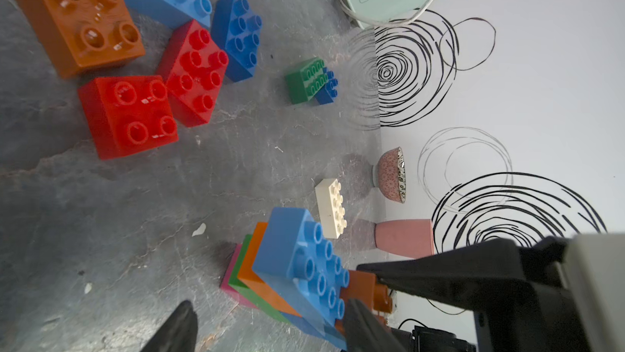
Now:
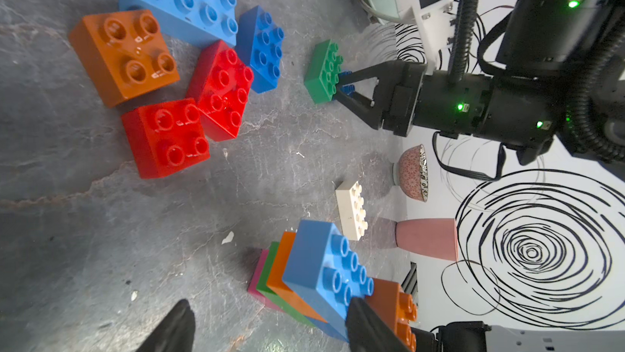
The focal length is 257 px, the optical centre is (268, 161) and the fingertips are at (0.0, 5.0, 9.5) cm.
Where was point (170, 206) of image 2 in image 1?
[133, 192]
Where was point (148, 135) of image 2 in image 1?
[106, 108]
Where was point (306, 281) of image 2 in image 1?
[276, 270]
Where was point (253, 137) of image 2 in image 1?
[229, 127]
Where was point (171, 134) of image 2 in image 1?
[133, 109]
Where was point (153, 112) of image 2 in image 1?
[112, 84]
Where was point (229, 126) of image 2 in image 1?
[201, 110]
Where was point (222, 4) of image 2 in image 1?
out of view
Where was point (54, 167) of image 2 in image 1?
out of view
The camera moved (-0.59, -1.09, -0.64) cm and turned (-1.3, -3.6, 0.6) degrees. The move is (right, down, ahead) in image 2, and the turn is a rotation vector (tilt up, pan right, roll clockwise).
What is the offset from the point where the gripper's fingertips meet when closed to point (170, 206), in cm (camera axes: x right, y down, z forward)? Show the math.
In image 1: (133, 192)
Lens distortion: small
With the camera's turn undone = (133, 192) rotated by (1.3, 3.6, -0.6) degrees = (154, 187)
Parallax in y = 187 - 206 = -19 px
Pixels from centre = 187 - 161 = 26 px
Depth = (focal length * move down - pixels from centre * move ahead) / parallax = (257 * (-1.09) - 26 * (-0.64)) / (-19) = (-280.13 - (-16.64)) / (-19) = -263.49 / (-19) = 13.9 cm
Right of the camera = (x - centre x) * depth / focal length = (170 - 268) * 13.9 / 257 = -5.3 cm
Down from the camera = (y - centre y) * depth / focal length = (206 - 161) * 13.9 / 257 = 2.4 cm
Offset = (right, down, depth) - fingertips = (-5.3, 2.4, 13.9) - (0.0, 5.0, 9.5) = (-5.3, -2.6, 4.4) cm
Between the fingers? no
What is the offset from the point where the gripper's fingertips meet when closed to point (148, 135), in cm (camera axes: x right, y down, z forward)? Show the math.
In image 1: (106, 108)
Lens distortion: small
With the camera's turn undone = (106, 108) rotated by (1.3, 3.6, -0.6) degrees = (126, 106)
Parallax in y = 106 - 135 = -29 px
Pixels from centre = 106 - 161 = -55 px
Depth = (focal length * move down - pixels from centre * move ahead) / parallax = (257 * (-1.09) - (-55) * (-0.64)) / (-29) = (-280.13 - 35.2) / (-29) = -315.33 / (-29) = 10.9 cm
Right of the camera = (x - centre x) * depth / focal length = (148 - 268) * 10.9 / 257 = -5.1 cm
Down from the camera = (y - centre y) * depth / focal length = (135 - 161) * 10.9 / 257 = -1.1 cm
Offset = (right, down, depth) - fingertips = (-5.1, -1.1, 10.9) - (0.0, 5.0, 9.5) = (-5.1, -6.1, 1.4) cm
Between the fingers? no
